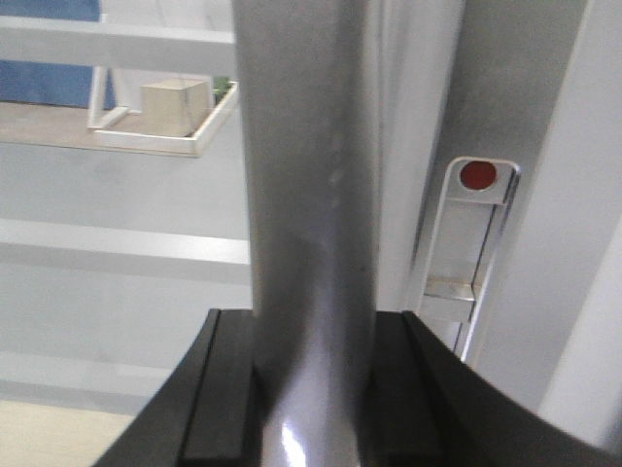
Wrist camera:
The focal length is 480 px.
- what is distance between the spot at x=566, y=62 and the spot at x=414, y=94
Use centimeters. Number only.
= 5.8
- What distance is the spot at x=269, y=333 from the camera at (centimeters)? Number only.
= 7.9
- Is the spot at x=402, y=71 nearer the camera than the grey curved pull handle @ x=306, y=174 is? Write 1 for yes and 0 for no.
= 0
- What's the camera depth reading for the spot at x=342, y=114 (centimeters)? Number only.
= 6.5
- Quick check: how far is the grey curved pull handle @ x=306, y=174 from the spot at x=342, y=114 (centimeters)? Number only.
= 1.0
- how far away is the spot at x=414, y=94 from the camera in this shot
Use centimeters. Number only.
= 20.4
